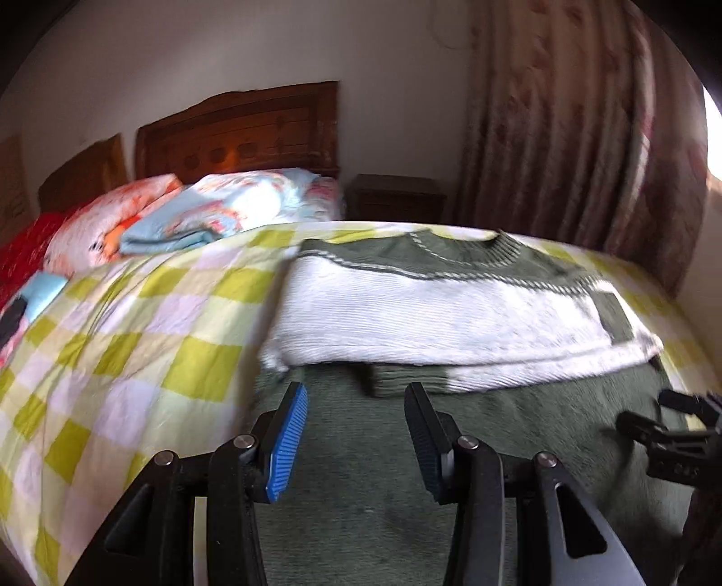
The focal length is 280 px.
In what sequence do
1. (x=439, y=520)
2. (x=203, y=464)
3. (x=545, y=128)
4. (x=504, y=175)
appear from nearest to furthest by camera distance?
(x=203, y=464) → (x=439, y=520) → (x=545, y=128) → (x=504, y=175)

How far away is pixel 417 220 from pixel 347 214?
38.5 cm

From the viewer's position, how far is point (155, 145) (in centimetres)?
128.0

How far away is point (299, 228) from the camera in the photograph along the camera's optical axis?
38.6 cm

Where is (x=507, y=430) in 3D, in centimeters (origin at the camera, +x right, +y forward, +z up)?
(9.7, 14.6, -7.4)

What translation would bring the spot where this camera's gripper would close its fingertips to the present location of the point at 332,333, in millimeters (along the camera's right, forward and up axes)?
(-15, 55, 22)

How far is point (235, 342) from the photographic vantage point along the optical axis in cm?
21.4

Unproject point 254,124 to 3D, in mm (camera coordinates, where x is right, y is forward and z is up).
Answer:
(-590, 1265, 1108)

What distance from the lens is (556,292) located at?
243mm

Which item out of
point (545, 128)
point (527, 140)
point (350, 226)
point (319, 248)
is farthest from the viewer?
point (527, 140)

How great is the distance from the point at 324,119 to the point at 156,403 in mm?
1595

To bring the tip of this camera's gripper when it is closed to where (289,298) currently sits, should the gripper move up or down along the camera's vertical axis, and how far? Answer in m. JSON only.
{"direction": "up", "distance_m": 0.047}

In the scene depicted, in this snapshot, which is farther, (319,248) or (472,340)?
(319,248)

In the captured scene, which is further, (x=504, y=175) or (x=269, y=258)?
(x=504, y=175)

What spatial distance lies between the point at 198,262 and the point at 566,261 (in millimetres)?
530

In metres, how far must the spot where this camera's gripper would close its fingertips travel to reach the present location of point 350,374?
0.053

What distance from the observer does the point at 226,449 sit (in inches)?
2.72

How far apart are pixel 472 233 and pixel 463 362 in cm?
28.5

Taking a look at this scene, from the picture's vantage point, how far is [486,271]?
27.8cm

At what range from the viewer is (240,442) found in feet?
0.238

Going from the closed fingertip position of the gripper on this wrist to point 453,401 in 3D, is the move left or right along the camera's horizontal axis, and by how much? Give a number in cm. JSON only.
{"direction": "right", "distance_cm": 6.4}

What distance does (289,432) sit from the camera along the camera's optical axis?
0.087 meters

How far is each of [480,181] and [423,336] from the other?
51.46 inches

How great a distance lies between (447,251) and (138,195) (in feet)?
3.900

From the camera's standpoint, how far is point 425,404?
9.7 cm

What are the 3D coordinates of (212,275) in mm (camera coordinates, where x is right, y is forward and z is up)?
(-159, 279, 43)

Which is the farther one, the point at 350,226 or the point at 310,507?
the point at 350,226
